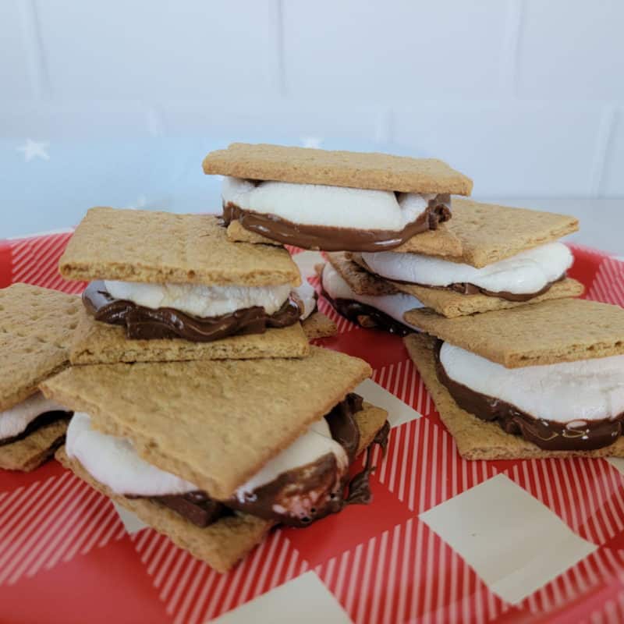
**Does the camera see the graham cracker at 225,530 at a greater distance than the white marshmallow at 326,203?**
No.

**Give an estimate of the distance between the square cracker at 209,409 and the white marshmallow at 326,203. Reply in plain English.**
Around 7.2 centimeters, point to point.

**Which is closer: the spot at 531,454, the s'more at 222,444? Reply in plain English.**
The s'more at 222,444, I think.

**For this image, determine the depth of the square cracker at 209,409. Reply in plain English.**
23.6 centimeters from the camera.

**which one closer to camera, the spot at 13,359 or the melted chocolate at 296,482? Reply in plain English.**
Going with the melted chocolate at 296,482.

**Distance of the spot at 28,402 from camera < 52 centimeters?**
Yes.

